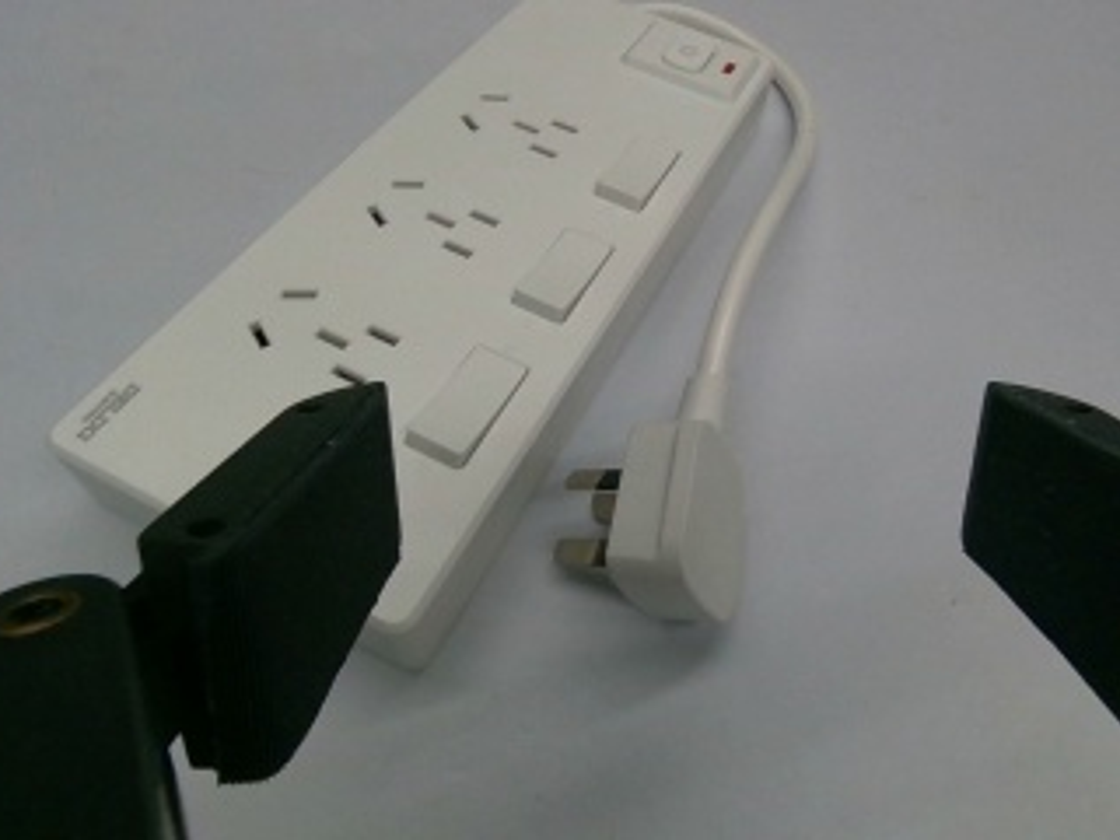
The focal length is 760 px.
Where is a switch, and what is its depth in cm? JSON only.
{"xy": [449, 425], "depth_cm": 16.0}
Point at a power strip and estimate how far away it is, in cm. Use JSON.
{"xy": [456, 274], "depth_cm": 18.4}
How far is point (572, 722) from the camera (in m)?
0.156
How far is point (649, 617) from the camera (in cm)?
17.0
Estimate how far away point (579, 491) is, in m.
0.184
